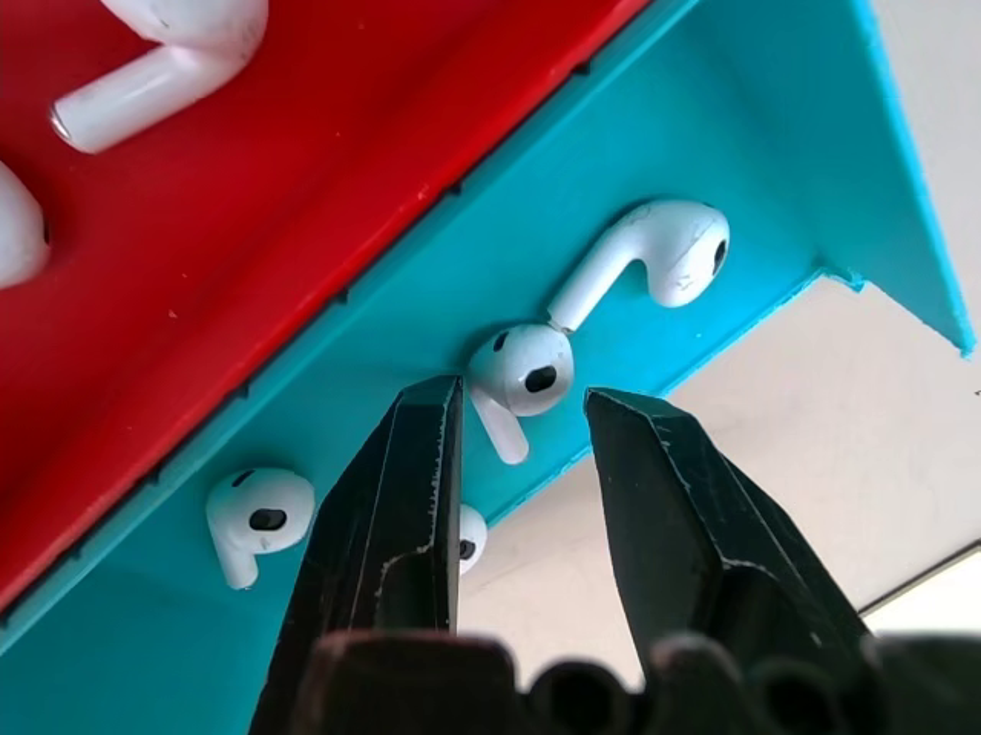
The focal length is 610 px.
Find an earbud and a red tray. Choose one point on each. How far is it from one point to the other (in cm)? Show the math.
Earbud: at (261, 509), depth: about 10.2 cm
Red tray: at (206, 236), depth: about 8.5 cm
Offset in the image plane: about 4.3 cm
Depth offset = 10.2 - 8.5 = 1.7 cm
Distance = sqrt(offset in the image plane^2 + depth offset^2) = sqrt(4.3^2 + 1.7^2) = 4.6 cm
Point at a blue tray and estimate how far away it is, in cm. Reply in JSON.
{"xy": [754, 107], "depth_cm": 8.8}
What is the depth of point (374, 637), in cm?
4.8
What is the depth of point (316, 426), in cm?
10.6
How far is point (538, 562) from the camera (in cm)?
14.8
